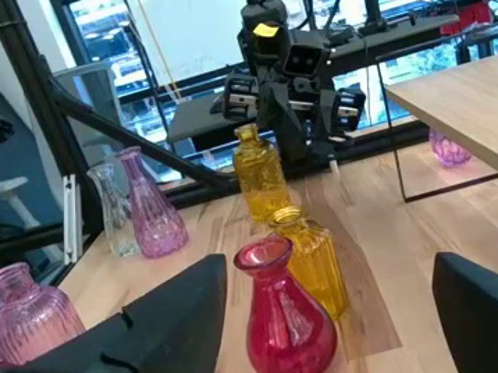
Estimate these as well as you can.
**Question:** If air were blown at the pink vase at (36, 323) from the photo's middle outward, which way would the pink vase at (36, 323) be pushed, left or right?
**Answer:** left

**Question:** In the camera's image, would moving the pink vase at (36, 323) straight to the left head it toward the red vase at (292, 337)?
**Answer:** no

